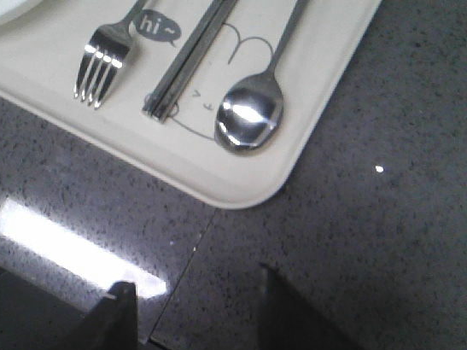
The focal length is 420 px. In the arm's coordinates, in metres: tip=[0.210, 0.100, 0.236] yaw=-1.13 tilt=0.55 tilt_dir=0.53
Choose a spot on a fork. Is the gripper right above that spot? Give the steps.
Fork: at (109, 44)
Going straight down, the gripper lands at: (212, 292)
Error right in the image ≈ -0.056 m
Error up in the image ≈ 0.142 m
Image right, in the arm's axes = (cos(yaw), sin(yaw)) = (cos(-1.13), sin(-1.13)) = (0.427, -0.904)
Image up, in the arm's axes = (-sin(yaw), cos(yaw)) = (0.904, 0.427)
Move = error right · image right + error up · image up = -0.056 · (0.427, -0.904) + 0.142 · (0.904, 0.427) = (0.104, 0.111) m
New position = tip + move = (0.210, 0.100) + (0.104, 0.111) = (0.314, 0.211) m
Distance to move = √(0.104² + 0.111²) = 0.152 m
Lined up (within 0.02 m)? 0.152 ≥ 0.02, so no
